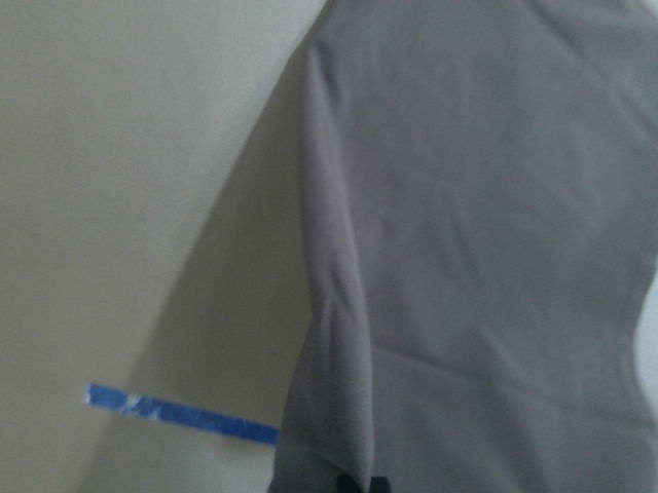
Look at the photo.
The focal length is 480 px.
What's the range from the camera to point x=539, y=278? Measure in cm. I'd estimate 33.0 cm.
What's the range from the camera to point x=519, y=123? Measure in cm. I'd estimate 32.3 cm.
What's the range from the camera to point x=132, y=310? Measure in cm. I'd estimate 23.6 cm.
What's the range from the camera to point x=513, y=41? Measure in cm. I'd estimate 32.2 cm.
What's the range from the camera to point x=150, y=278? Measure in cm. I'd estimate 24.0 cm.
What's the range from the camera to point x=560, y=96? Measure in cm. I'd estimate 33.8 cm.
